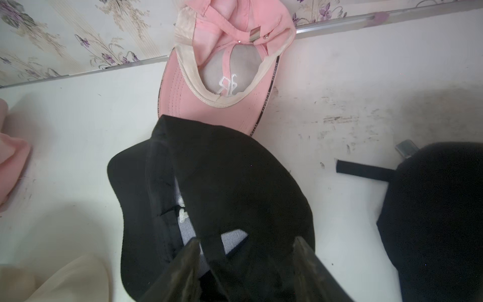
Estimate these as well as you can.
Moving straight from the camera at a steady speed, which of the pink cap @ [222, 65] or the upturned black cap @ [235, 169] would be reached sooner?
the upturned black cap

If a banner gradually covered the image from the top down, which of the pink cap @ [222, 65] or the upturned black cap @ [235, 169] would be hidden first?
the pink cap

